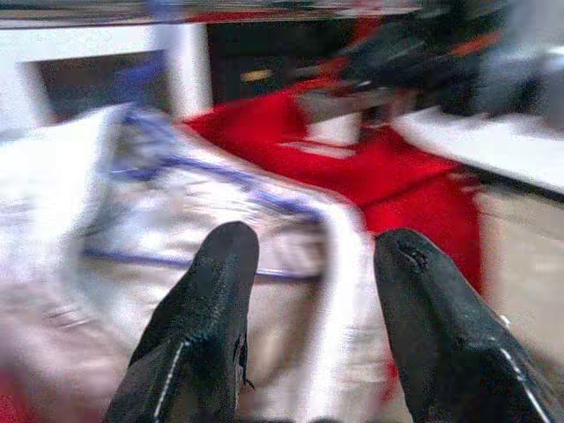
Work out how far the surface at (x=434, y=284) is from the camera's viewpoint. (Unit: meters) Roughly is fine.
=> 0.07 m from the camera.
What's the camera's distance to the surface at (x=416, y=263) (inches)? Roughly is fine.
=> 3 in, roughly.
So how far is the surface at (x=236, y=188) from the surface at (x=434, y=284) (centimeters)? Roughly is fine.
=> Around 18 cm, point to point.
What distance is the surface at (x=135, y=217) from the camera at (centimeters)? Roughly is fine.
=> Depth: 25 cm.
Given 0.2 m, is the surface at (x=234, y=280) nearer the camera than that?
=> Yes
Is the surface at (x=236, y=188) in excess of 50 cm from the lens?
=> No
